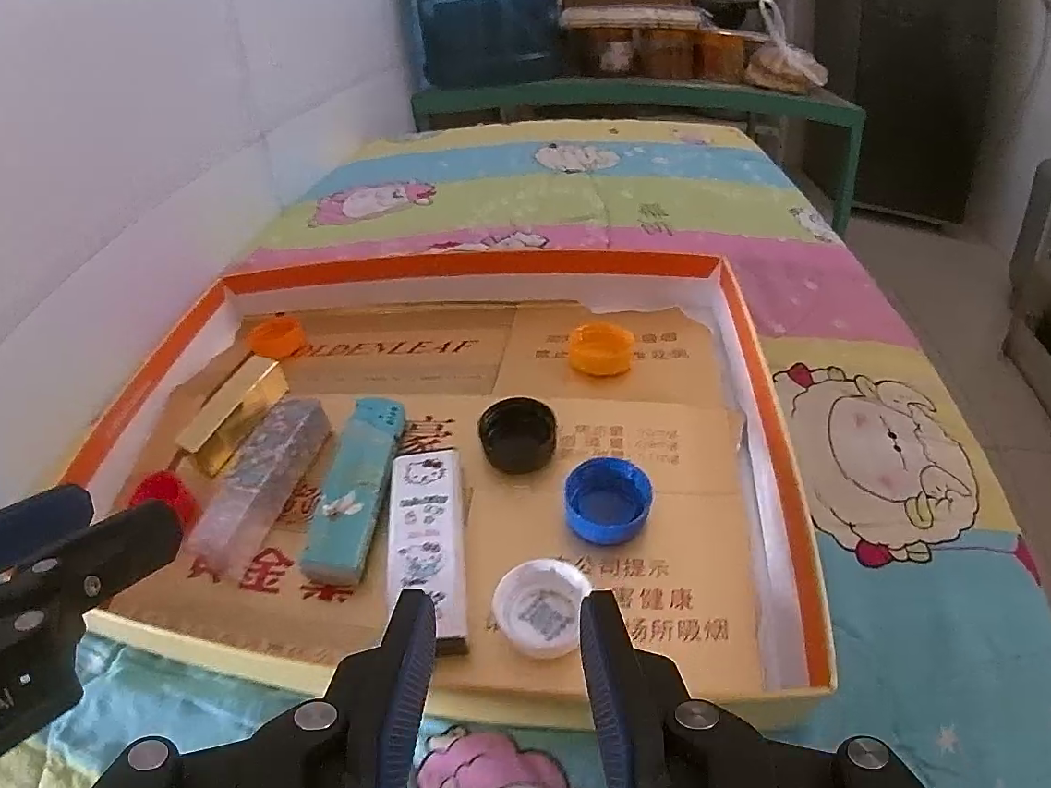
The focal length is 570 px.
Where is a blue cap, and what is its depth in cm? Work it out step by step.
Location: (606, 495)
Edge pixels: (564, 501), (652, 501)
Apparent span = 652 - 564 = 88 px
Physical span ≈ 3.1 cm
Distance from the camera = focal length * physical span / apparent span = 570 * 3.1 / 88 = 20.1 cm
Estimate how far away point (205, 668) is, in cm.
16.5
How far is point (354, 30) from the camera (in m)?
0.605
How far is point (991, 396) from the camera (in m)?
0.965
